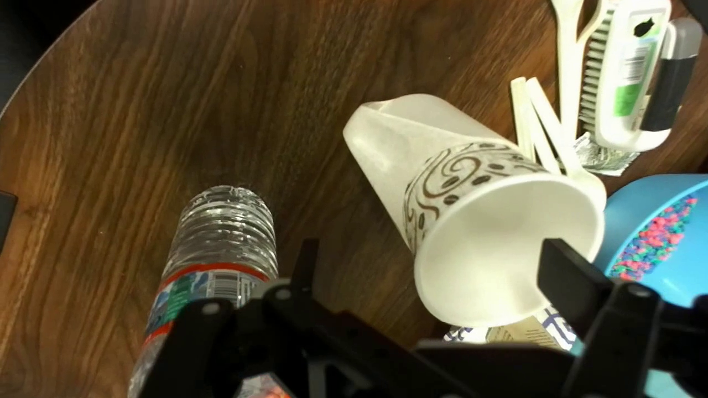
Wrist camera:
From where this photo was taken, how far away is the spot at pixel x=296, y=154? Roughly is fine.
0.29 m.
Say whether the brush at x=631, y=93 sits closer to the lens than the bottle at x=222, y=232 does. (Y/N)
N.
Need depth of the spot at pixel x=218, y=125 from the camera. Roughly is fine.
0.27 m.
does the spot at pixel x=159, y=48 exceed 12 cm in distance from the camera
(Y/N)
Y.
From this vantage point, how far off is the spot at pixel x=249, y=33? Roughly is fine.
0.25 m.
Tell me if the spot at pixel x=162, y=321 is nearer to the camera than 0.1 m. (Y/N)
N.
